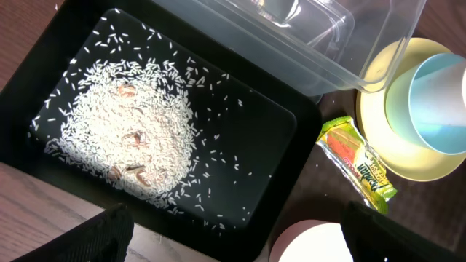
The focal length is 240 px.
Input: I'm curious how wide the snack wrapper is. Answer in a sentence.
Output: That'd be about 48 mm.
